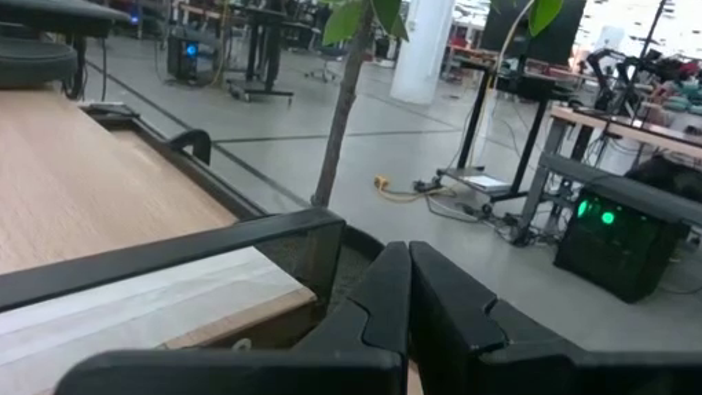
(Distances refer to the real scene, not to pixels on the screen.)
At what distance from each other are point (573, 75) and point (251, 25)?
320.3 centimetres

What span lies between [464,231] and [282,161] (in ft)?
4.53

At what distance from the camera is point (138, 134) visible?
71.8 centimetres

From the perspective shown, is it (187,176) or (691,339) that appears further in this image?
(691,339)

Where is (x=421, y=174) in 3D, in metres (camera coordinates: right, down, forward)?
(0.588, -0.194, 3.682)

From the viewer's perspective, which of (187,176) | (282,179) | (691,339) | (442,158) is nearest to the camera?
(187,176)

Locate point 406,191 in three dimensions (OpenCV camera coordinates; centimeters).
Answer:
(40.7, -4.1, 324.4)

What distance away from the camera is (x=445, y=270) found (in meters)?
0.09

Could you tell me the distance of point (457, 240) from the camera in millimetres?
2663

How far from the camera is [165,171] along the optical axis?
0.60 metres

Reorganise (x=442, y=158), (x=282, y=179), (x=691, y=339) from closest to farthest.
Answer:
(x=691, y=339) → (x=282, y=179) → (x=442, y=158)

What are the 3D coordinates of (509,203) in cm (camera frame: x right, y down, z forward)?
(118.2, 4.0, 328.9)

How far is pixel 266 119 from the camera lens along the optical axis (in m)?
4.19

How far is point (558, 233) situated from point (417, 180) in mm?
1102

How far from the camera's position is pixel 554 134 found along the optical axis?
2.76 metres

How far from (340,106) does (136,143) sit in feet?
1.71

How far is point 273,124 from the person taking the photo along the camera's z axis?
4.04 metres

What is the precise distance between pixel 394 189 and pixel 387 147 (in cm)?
104.3

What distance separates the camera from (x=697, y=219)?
2215mm

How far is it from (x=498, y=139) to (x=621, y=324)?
2.17 metres

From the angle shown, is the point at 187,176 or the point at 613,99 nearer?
the point at 187,176

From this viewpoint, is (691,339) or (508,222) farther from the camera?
(508,222)

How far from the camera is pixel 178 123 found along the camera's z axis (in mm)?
3557
